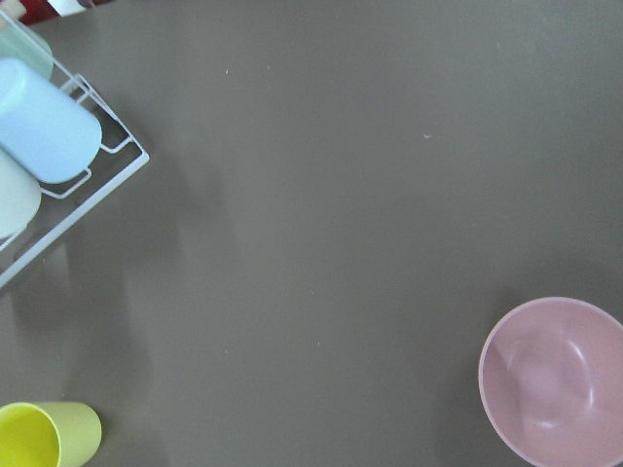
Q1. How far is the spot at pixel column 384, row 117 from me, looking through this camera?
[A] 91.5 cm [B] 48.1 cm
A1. [B]

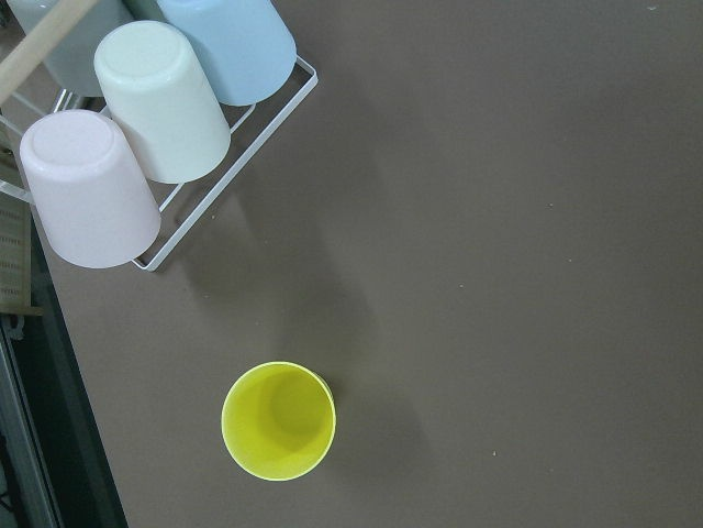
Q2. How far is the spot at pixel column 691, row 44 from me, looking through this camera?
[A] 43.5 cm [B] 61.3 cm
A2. [A]

